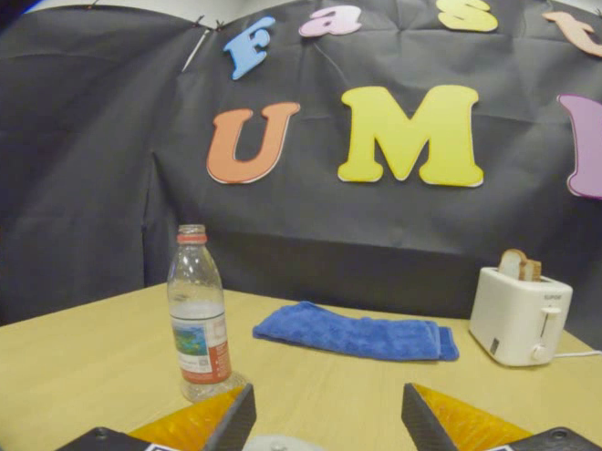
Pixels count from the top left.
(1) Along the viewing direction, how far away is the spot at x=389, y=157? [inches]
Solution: 28.1 inches
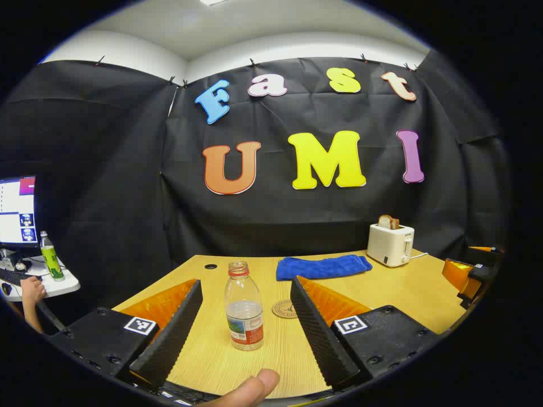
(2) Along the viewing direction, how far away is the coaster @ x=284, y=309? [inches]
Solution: 14.5 inches
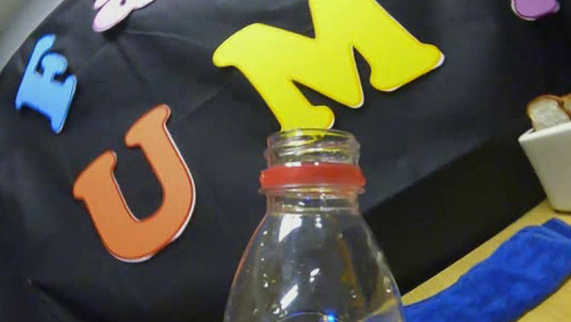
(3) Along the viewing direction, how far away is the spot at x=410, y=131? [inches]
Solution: 20.9 inches
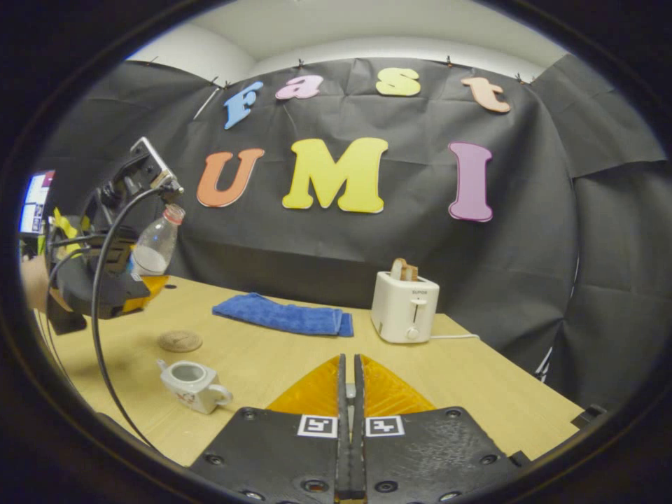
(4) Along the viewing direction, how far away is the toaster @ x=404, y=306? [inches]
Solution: 18.5 inches
